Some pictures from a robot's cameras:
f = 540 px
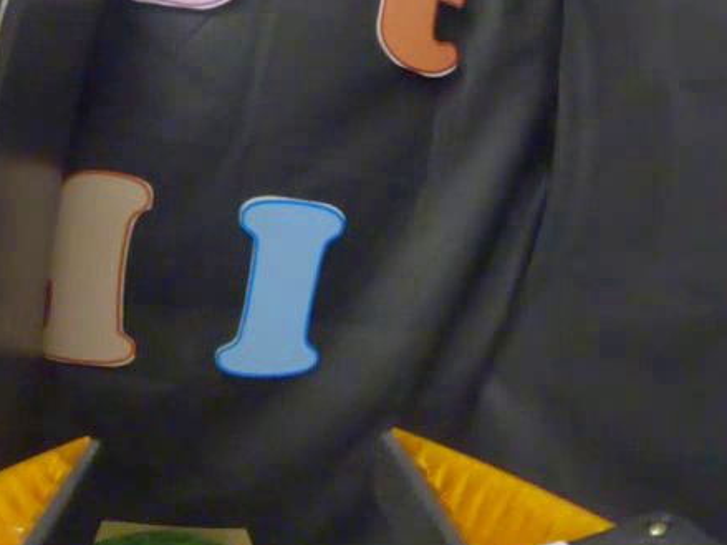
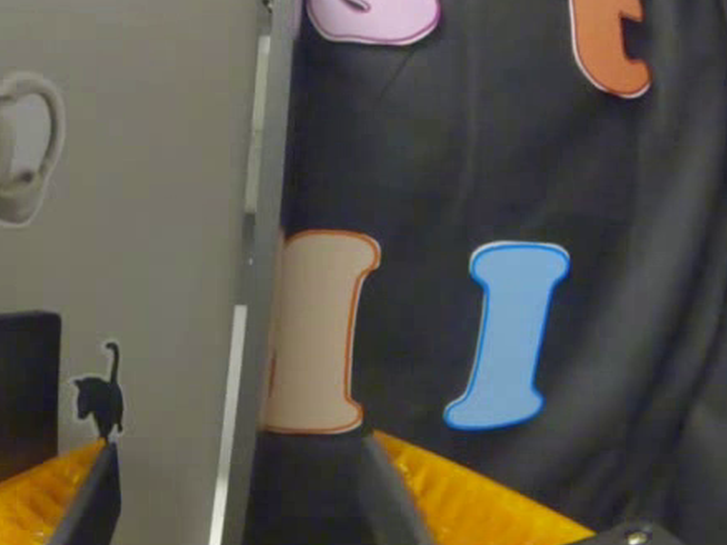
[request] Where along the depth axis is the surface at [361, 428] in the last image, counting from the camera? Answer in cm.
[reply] About 72.6 cm.
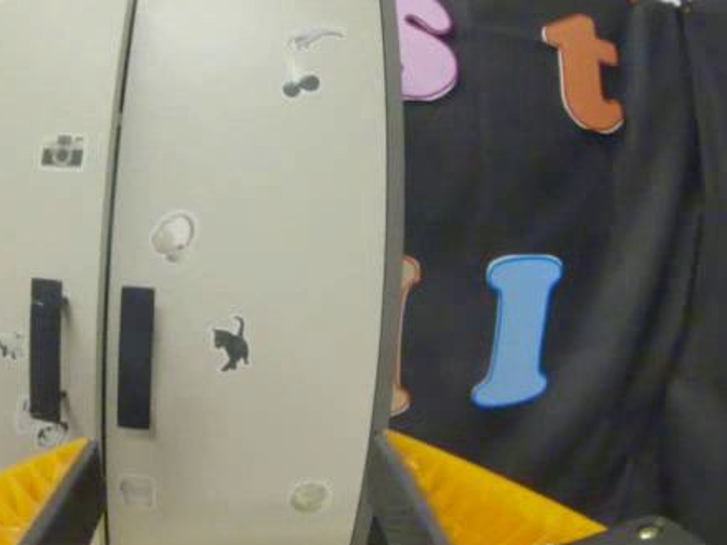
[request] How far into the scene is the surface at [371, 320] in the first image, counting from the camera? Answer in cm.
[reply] Roughly 84.5 cm.
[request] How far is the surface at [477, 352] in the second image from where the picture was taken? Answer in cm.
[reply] 73.2 cm, roughly.
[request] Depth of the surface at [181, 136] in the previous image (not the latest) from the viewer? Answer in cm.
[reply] It's 22.2 cm away.
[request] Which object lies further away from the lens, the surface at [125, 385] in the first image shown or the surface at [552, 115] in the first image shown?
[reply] the surface at [552, 115] in the first image shown
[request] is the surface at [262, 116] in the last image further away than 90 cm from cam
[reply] Nope
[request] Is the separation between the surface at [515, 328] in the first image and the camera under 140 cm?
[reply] Yep
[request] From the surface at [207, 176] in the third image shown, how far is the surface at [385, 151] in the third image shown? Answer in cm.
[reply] Roughly 16.1 cm.
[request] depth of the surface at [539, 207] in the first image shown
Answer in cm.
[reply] That's 89.9 cm.
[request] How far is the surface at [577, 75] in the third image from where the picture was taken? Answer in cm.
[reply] About 89.2 cm.
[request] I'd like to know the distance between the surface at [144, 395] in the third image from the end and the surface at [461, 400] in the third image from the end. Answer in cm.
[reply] That's roughly 55.1 cm.
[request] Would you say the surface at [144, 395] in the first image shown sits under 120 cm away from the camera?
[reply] Yep
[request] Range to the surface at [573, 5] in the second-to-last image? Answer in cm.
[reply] About 68.3 cm from the camera.
